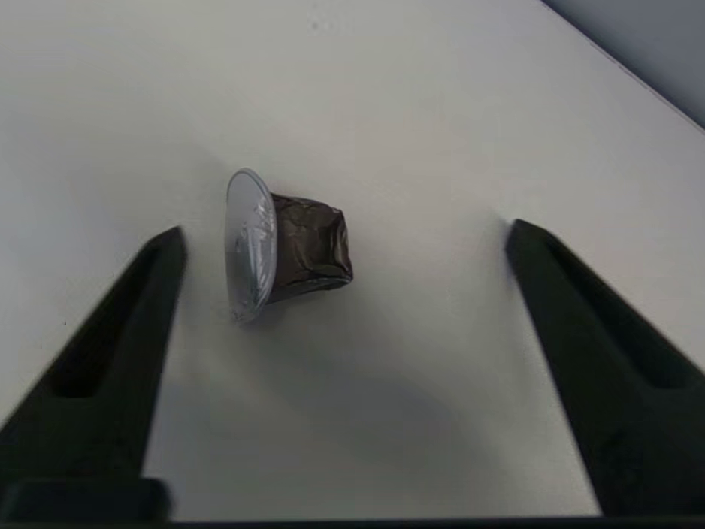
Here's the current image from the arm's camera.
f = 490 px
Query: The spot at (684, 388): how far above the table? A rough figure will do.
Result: 50 mm.
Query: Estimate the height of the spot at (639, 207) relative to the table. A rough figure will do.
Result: 0 mm.
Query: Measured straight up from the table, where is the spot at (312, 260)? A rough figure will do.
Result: 16 mm.
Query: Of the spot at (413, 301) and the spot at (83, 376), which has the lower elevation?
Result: The spot at (413, 301).
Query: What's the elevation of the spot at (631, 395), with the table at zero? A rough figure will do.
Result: 49 mm.
